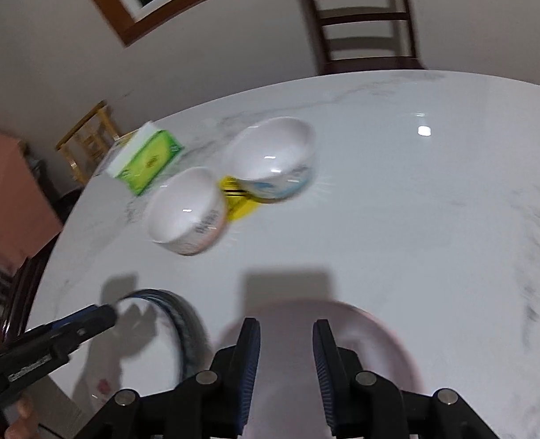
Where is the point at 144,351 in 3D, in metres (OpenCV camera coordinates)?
(-0.159, 0.157, 0.283)

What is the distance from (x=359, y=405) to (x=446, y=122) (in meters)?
0.409

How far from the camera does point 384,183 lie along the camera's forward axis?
0.302 m

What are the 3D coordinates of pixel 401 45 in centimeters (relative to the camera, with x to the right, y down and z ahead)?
(50.2, -71.5, 83.1)

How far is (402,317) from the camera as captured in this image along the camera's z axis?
0.211 m

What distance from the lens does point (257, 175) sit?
0.367 m

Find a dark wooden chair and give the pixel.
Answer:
(364, 13)

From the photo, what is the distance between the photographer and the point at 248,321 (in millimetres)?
111

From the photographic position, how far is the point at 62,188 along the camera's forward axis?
6.963 feet

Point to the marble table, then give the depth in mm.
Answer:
[444, 222], 246 mm

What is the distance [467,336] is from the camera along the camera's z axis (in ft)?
0.575

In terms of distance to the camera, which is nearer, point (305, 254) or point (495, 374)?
point (495, 374)

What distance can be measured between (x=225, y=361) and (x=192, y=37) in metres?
1.269

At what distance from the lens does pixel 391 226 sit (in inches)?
10.58

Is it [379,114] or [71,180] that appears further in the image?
[71,180]

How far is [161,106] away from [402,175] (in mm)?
1357

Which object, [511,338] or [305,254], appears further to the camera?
[305,254]

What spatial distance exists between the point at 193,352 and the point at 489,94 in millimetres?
602

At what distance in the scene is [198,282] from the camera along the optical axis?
0.321 meters
